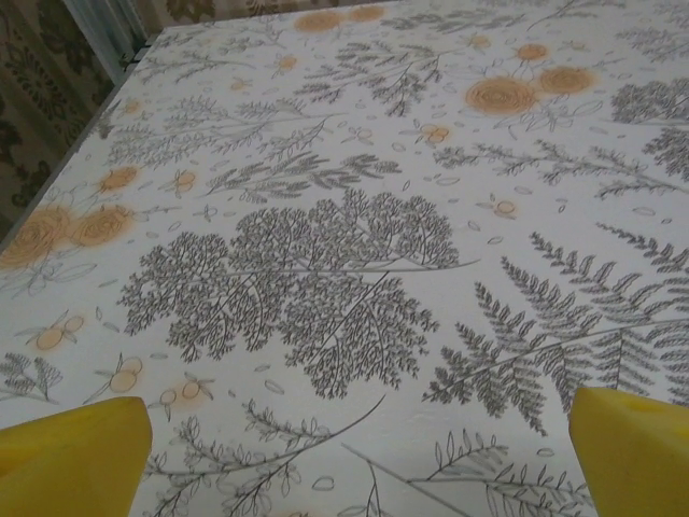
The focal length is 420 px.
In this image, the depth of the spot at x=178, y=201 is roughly 9.1 inches.
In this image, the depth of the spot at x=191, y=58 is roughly 13.3 inches.
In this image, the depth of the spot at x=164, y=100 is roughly 12.0 inches.
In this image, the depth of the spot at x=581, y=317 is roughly 6.3 inches.
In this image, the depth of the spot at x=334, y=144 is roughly 9.6 inches.
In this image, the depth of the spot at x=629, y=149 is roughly 8.3 inches.
